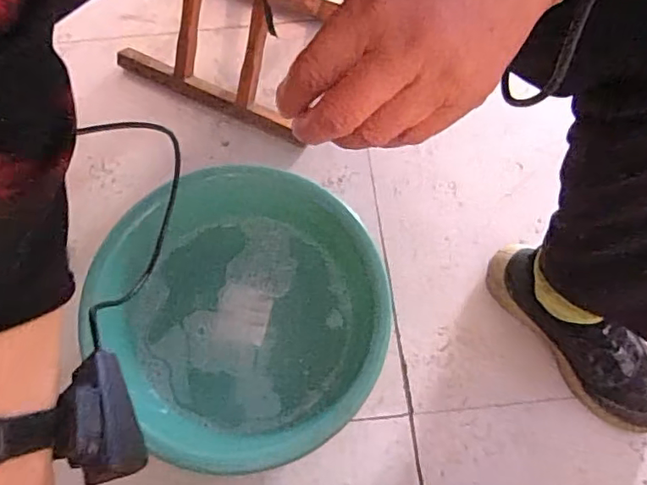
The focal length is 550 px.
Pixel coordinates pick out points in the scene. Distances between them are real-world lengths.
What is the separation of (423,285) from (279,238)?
0.202 metres

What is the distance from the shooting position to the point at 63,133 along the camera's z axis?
31.4 centimetres

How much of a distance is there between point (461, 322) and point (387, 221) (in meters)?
0.168

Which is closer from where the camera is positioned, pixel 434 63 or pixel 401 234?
pixel 434 63

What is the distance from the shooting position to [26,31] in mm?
277

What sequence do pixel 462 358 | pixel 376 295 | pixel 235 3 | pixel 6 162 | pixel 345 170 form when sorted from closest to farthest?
pixel 6 162, pixel 376 295, pixel 462 358, pixel 345 170, pixel 235 3

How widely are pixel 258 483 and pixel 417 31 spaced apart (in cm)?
60.5

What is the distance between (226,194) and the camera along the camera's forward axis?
2.426 feet

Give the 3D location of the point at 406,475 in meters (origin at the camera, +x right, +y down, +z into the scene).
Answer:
(0.098, 0.278, 0.668)

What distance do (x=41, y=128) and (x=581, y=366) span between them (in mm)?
620

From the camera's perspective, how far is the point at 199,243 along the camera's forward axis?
28.60 inches

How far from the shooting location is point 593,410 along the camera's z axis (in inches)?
26.93

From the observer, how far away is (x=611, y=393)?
2.153 ft

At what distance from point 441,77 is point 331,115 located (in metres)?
0.046

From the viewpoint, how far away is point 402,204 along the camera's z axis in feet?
2.578

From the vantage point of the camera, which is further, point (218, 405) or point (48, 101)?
point (218, 405)

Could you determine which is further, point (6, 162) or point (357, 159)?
point (357, 159)

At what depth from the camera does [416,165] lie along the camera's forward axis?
0.805m

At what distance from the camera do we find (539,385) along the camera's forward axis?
0.706 meters

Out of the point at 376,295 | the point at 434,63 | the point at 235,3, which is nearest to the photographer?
the point at 434,63

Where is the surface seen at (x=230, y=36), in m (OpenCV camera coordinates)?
(-0.163, -0.363, 0.960)

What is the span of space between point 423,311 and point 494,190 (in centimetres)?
20.7

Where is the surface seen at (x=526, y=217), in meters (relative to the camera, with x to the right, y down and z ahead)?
(0.283, -0.036, 0.780)
